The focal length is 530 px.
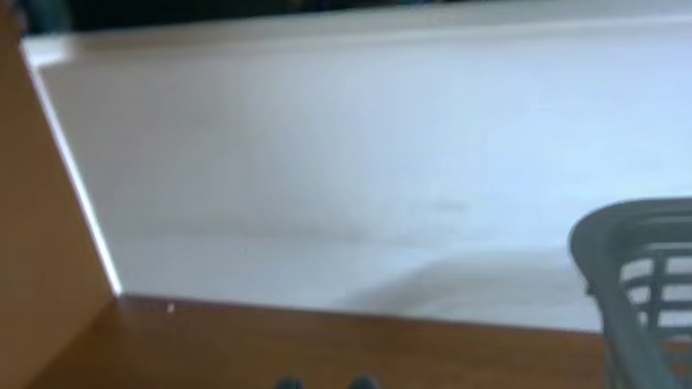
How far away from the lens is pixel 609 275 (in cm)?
31.1

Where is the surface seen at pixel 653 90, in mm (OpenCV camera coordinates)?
(306, -103, 524)

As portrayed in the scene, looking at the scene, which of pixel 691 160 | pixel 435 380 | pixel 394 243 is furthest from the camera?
pixel 394 243

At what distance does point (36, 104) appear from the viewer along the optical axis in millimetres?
706

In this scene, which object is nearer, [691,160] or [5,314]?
[691,160]

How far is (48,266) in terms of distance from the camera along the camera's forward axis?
2.345ft

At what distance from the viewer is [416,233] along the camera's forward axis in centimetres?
65.7

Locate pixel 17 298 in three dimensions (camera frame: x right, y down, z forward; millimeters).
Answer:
(-420, 133, 666)

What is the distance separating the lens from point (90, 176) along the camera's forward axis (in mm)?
759

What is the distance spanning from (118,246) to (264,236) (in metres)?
0.252

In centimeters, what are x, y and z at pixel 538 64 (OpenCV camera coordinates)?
(19.6, -13.3, 54.3)

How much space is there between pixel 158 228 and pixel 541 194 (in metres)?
0.522

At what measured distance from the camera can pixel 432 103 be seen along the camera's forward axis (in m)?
0.585

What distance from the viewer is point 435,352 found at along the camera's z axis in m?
0.644

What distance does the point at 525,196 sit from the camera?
0.601 meters

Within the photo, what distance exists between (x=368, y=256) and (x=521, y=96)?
27.3 centimetres

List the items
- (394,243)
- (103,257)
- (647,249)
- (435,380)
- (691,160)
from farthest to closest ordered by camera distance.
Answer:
(103,257) > (394,243) > (435,380) > (691,160) > (647,249)

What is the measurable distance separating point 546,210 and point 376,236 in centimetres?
20.6

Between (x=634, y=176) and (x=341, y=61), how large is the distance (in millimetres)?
340

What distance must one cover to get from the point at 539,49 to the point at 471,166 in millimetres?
143

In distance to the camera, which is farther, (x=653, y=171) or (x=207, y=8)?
(x=207, y=8)

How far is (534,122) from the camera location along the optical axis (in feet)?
1.856

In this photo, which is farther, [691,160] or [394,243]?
[394,243]
